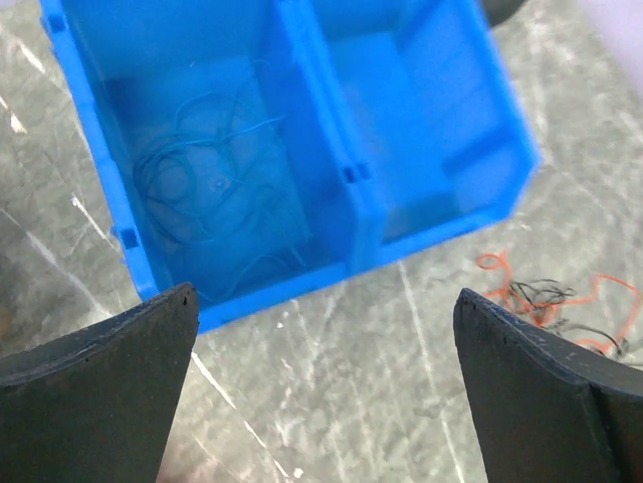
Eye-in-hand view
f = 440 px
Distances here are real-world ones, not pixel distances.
How far from the point at column 553, row 320 is the point at column 182, row 32?
Answer:
44.2 cm
What's the distance from my viewpoint to the point at column 481, row 397?
Answer:
11.4 cm
What's the distance to the point at column 85, row 439 from the camera position?
Answer:
8.6 cm
is the point at column 553, row 320 more distant from the lens than the point at column 178, row 96
Answer:
yep
